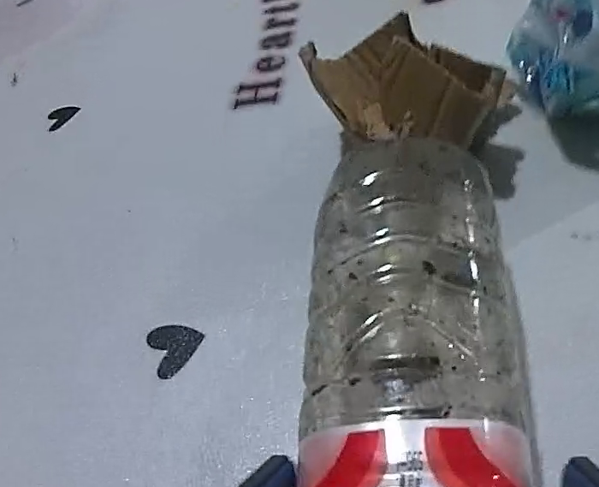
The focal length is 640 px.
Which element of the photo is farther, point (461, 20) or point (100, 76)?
point (100, 76)

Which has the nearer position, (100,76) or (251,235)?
(251,235)

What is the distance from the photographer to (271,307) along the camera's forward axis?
254 mm

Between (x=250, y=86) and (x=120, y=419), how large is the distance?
0.207 metres

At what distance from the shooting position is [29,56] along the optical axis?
478mm

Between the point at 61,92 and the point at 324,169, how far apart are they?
22.7cm

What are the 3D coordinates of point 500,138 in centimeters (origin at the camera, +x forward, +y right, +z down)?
(29.2, 9.4, -5.2)

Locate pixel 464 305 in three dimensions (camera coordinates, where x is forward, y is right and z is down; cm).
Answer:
(15.4, 4.1, 1.5)

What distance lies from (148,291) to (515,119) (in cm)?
19.2

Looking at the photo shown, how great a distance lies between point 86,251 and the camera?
0.993 feet

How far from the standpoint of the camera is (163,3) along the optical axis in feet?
1.564

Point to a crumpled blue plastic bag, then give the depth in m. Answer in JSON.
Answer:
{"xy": [595, 83], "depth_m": 0.251}

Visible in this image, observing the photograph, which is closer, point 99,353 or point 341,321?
point 341,321

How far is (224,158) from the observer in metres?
0.323

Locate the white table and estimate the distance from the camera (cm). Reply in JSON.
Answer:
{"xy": [4, 297], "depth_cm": 29.7}

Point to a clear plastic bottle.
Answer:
[415, 314]

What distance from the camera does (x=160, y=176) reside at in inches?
12.86

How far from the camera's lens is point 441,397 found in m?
0.136

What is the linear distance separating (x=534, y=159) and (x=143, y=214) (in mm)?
188

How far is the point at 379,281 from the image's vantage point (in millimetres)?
163
